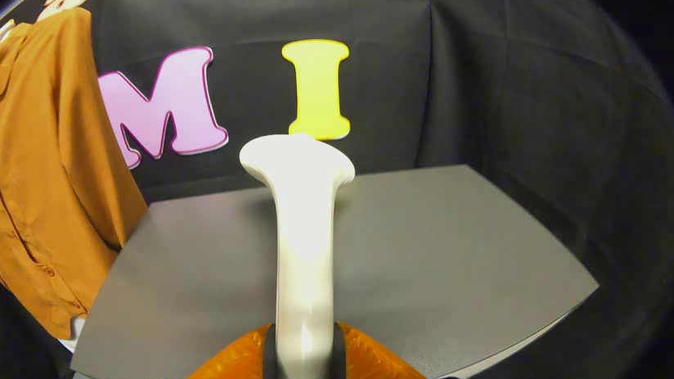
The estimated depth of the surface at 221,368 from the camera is 8 centimeters.
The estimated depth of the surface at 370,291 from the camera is 20 centimeters.
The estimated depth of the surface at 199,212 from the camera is 32 centimeters.
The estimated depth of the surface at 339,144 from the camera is 72 centimeters.
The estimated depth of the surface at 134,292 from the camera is 19 centimeters.
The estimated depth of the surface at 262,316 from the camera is 18 centimeters.
